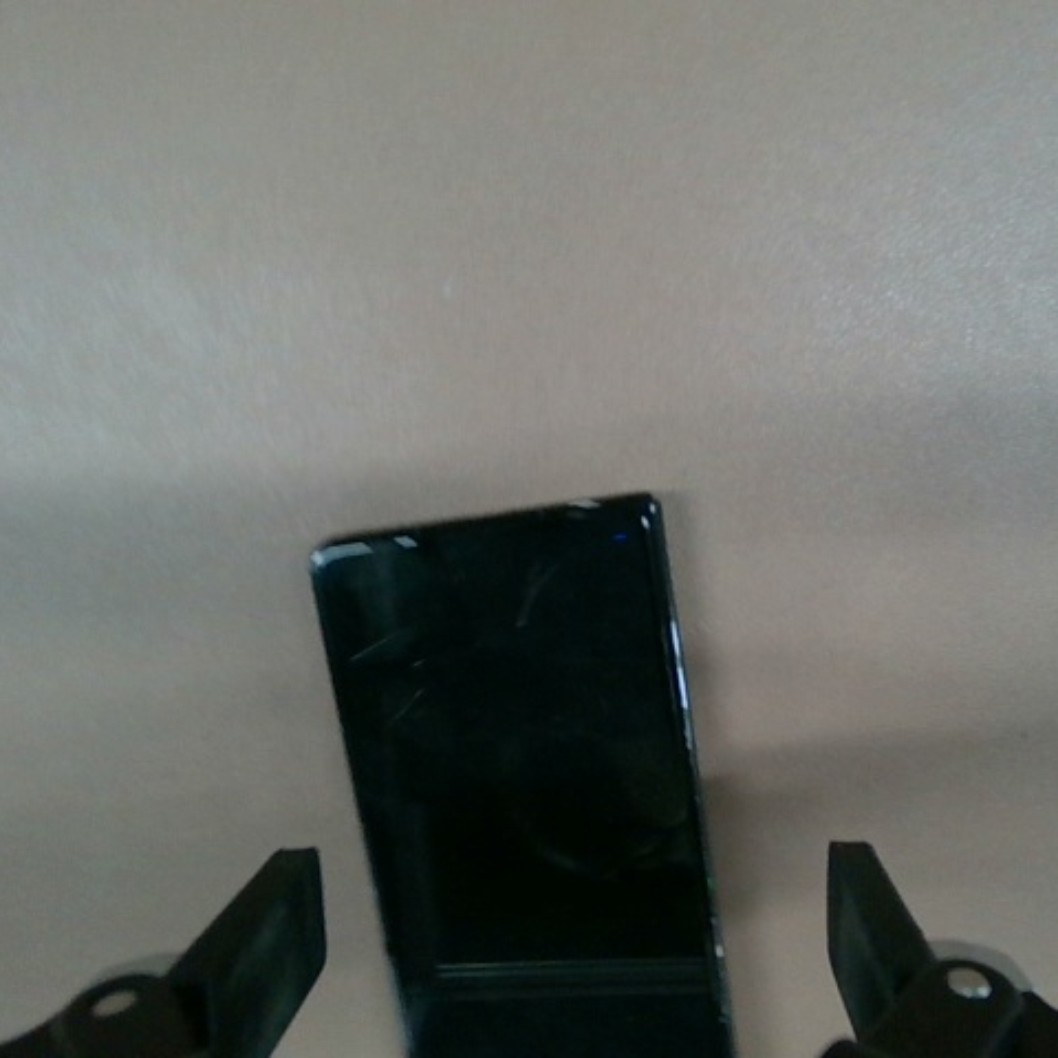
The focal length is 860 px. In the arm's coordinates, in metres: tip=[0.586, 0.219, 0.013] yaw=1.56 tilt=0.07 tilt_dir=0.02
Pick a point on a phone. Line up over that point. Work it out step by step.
Phone: at (505, 662)
Going straight down, the gripper lands at: (583, 827)
Gap right in the picture ≈ -0.014 m
Gap up in the picture ≈ 0.036 m
Picture right, in the arm's axes = (cos(yaw), sin(yaw)) = (cos(1.56), sin(1.56)) = (0.011, 1.000)
Picture up, in the arm's axes = (-sin(yaw), cos(yaw)) = (-1.000, 0.011)
Move = gap right × picture right + gap up × picture up = -0.014 × (0.011, 1.000) + 0.036 × (-1.000, 0.011) = (-0.036, -0.014) m
New position = tip + move = (0.586, 0.219) + (-0.036, -0.014) = (0.550, 0.205) m
Length of the move = √((-0.036)² + (-0.014)²) = 0.039 m
Lined up to begin with (within 0.02 m)? 0.039 ≥ 0.02, so no
